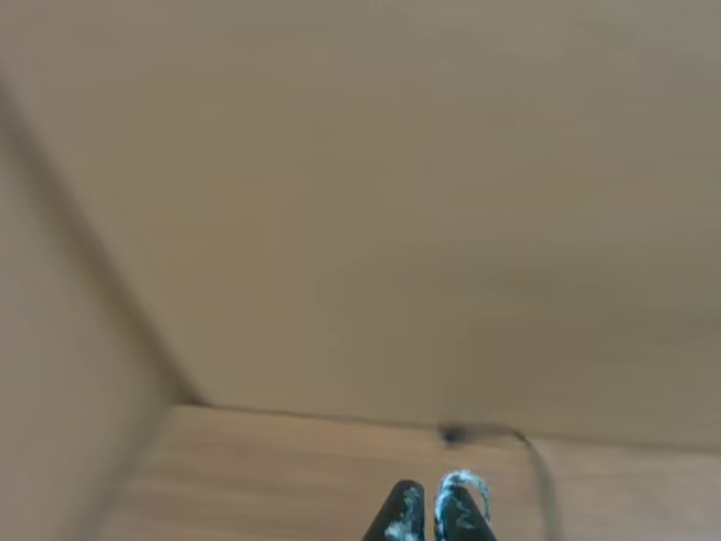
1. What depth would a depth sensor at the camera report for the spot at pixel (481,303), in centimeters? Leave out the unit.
55.9
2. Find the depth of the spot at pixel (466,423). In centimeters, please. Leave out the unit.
68.5
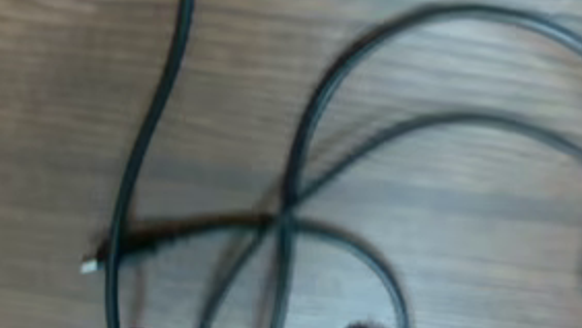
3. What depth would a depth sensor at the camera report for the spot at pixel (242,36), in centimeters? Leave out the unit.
23.5
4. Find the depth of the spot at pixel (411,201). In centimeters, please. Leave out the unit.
25.4
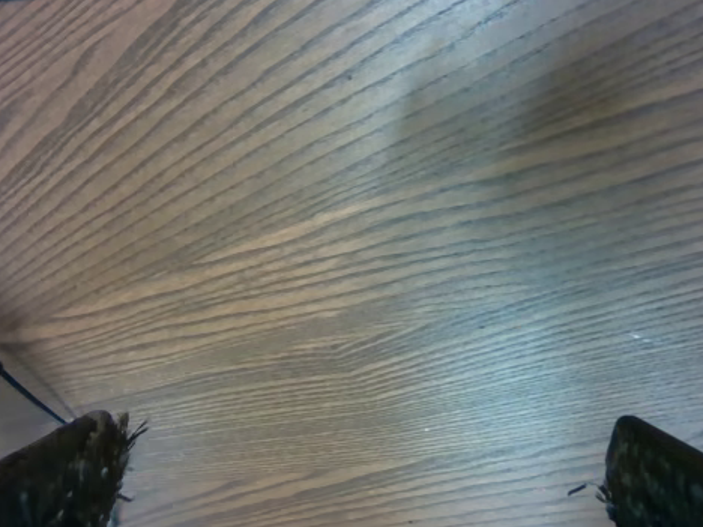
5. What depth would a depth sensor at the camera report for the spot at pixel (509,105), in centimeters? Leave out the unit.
19.6
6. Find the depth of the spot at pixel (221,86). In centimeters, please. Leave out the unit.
23.1
